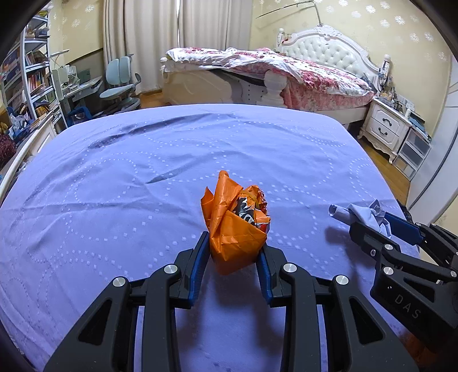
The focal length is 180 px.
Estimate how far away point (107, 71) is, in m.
1.427
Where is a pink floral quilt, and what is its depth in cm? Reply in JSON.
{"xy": [286, 69], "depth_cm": 51.2}
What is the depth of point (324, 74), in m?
0.848
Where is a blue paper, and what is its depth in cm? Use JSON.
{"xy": [369, 217], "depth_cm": 11.1}
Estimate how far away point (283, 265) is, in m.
0.077
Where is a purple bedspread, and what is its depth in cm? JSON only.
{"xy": [143, 172], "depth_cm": 19.1}
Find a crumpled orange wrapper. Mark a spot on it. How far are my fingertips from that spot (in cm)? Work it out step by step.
Where the fingertips would meet: pixel (230, 238), depth ≈ 13.1 cm
Crumpled orange wrapper: pixel (236, 229), depth ≈ 9.2 cm
Forward = object depth − fingertip depth = 9.2 − 13.1 = -3.9 cm
Right of the fingertips ≈ 0.4 cm
Down from the fingertips ≈ -1.5 cm
Total distance = √(forward² + right² + down²) = √((-3.9)² + 0.4² + (-1.5)²) = 4.2 cm
